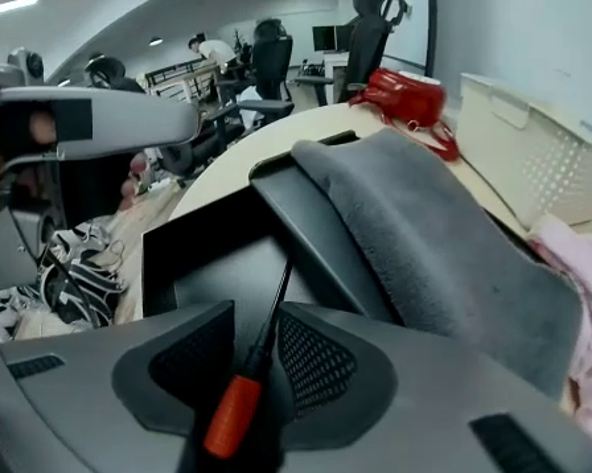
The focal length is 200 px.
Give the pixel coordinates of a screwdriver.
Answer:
[230,415]

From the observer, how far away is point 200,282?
0.595ft

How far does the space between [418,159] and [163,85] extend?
12.017ft

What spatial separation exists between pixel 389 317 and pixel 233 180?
27.9 centimetres

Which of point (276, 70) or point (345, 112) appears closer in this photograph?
point (345, 112)

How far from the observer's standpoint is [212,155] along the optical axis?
1.082 m

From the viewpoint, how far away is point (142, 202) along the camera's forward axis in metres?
1.306

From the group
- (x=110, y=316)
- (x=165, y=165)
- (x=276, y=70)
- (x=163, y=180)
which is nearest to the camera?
(x=110, y=316)

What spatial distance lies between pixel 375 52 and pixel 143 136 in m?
0.895

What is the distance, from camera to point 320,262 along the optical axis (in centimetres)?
13.0

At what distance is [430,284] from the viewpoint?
3.82 inches

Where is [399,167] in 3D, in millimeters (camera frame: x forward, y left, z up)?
(152, -87, 54)

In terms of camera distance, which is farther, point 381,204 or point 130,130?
point 381,204

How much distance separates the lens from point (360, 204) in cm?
13.0

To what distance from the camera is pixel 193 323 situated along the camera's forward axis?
2.97 inches

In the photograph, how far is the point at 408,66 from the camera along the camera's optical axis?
80.4 cm

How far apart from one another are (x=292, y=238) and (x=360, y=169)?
0.073 meters

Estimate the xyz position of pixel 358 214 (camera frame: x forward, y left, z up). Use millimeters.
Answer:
(129, -41, 13)
